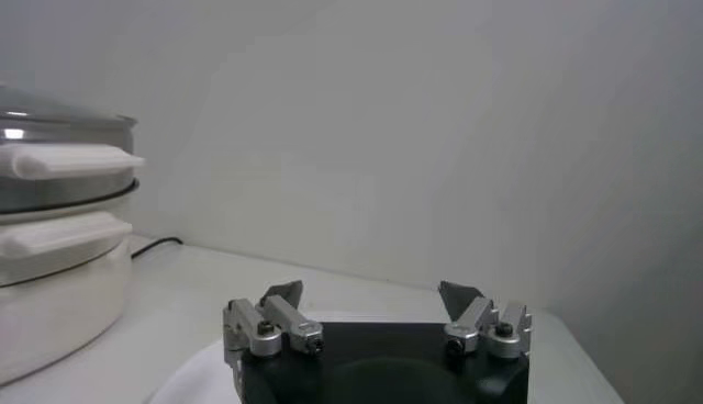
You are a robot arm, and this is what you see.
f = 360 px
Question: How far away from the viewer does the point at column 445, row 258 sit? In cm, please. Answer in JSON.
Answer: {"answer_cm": 57.2}

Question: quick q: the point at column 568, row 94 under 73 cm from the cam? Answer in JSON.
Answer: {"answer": true}

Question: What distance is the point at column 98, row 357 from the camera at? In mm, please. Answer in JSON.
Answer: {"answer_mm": 339}

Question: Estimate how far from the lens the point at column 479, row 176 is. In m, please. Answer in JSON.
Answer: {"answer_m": 0.535}

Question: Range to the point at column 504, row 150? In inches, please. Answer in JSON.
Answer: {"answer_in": 20.5}

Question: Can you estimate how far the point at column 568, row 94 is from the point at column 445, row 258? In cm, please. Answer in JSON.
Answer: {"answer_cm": 29.2}

